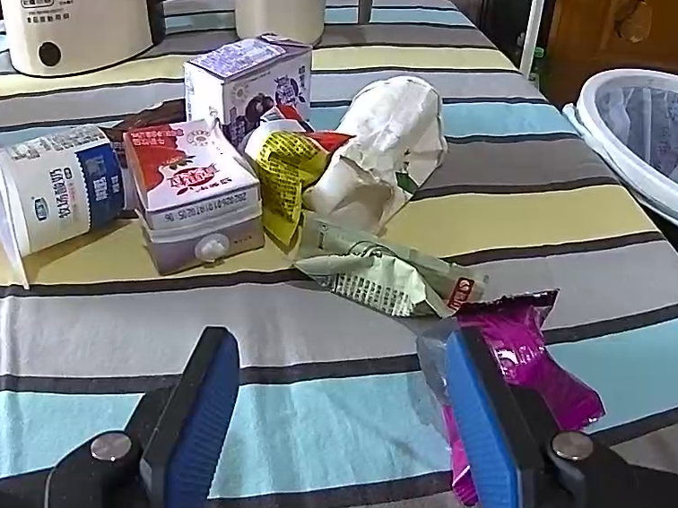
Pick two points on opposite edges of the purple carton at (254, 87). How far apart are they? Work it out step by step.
Physical span ≈ 7.9 cm
Endpoints: (186, 115), (310, 66)
Apparent span = sqrt((310 - 186)^2 + (115 - 66)^2) = 133 px
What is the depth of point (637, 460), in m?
0.165
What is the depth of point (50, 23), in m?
0.371
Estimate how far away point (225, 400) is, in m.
0.107
